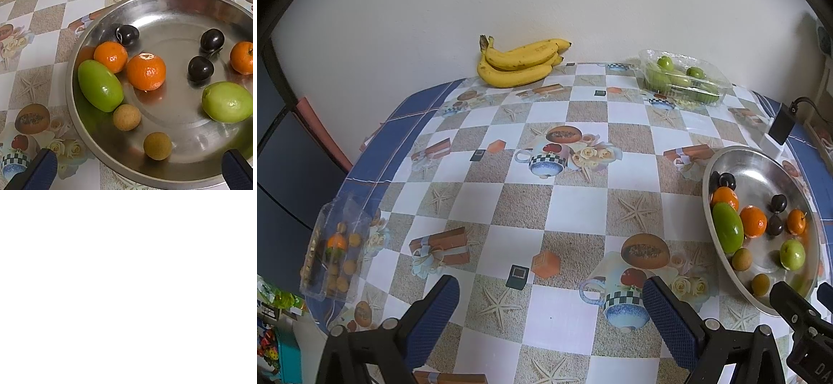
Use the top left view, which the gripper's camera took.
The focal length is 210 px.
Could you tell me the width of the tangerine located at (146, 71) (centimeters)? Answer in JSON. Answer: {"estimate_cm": 3.9}
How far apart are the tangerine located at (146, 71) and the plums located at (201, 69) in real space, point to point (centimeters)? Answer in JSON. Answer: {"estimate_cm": 5.7}
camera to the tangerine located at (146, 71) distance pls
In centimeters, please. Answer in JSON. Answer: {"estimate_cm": 19.8}
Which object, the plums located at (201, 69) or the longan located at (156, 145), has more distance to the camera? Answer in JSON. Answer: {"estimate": "plums"}
